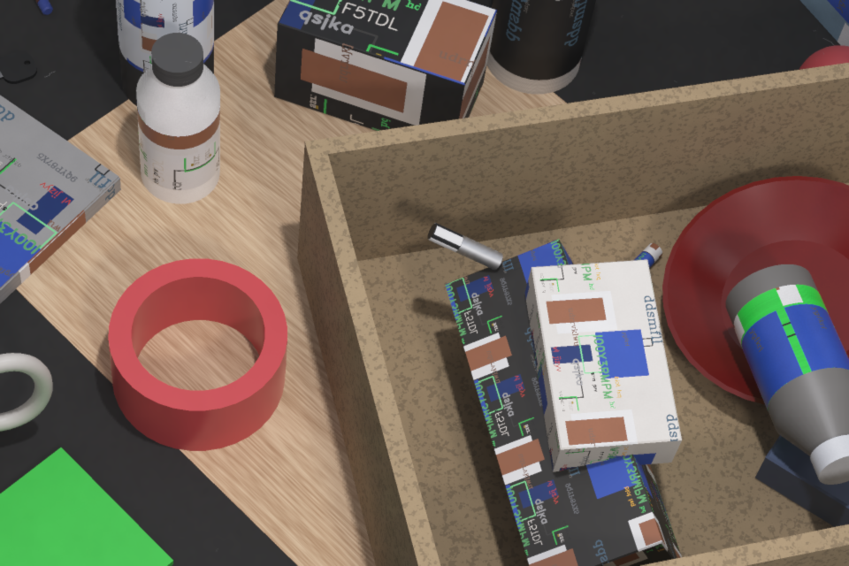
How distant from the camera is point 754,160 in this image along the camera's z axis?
1204 millimetres

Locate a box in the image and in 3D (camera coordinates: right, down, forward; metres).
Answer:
(601,363), at (0.095, 0.043, 1.030)

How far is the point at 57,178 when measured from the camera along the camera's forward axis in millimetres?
1188

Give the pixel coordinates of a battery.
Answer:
(465, 246)

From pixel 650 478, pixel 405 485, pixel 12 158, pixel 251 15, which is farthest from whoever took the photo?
pixel 251 15

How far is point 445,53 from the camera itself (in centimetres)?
119.1

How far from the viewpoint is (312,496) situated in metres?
1.10

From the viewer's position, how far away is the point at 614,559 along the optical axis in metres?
1.00

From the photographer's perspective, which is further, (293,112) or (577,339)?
(293,112)

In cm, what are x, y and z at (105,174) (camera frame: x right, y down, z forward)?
(-19.8, -6.7, 119.3)

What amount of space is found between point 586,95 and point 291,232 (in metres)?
0.23

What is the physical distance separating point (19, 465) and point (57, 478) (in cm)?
2.5

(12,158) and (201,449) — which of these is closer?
(201,449)

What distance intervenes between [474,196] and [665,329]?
0.474ft

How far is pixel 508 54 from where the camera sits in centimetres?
125.2

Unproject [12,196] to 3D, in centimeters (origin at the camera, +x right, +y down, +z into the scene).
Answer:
(-25.2, -5.3, 117.8)

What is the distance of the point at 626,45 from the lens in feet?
4.29

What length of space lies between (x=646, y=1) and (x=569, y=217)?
20.7cm

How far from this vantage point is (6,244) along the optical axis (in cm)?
115.9
